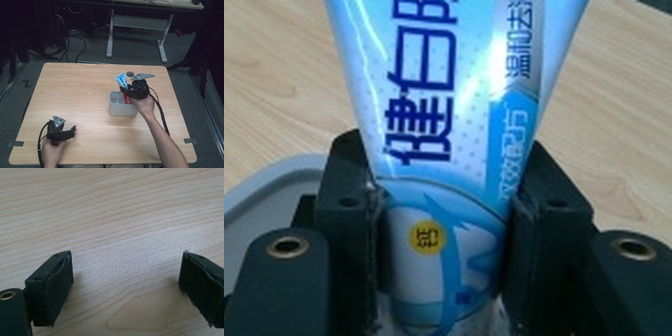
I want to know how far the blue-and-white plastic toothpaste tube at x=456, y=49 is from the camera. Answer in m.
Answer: 0.082 m
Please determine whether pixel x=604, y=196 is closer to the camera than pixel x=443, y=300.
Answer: No
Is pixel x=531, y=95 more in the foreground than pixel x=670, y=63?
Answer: Yes
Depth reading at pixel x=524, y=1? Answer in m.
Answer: 0.083 m
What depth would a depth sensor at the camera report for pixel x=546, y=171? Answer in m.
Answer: 0.090 m
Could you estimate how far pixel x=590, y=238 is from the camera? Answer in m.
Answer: 0.080 m
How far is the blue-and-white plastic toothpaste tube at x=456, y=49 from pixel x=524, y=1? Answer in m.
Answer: 0.014 m
